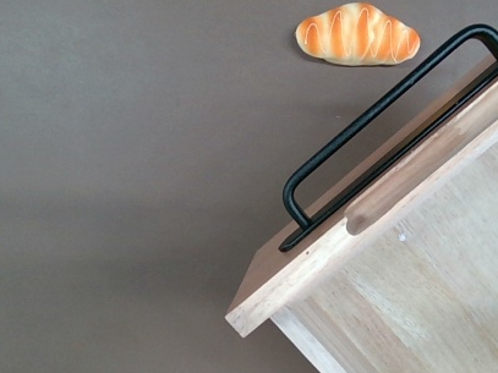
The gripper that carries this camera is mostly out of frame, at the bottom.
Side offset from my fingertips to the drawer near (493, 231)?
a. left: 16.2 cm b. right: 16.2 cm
b. right: 16.2 cm
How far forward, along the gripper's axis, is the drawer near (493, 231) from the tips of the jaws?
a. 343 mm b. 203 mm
b. 203 mm
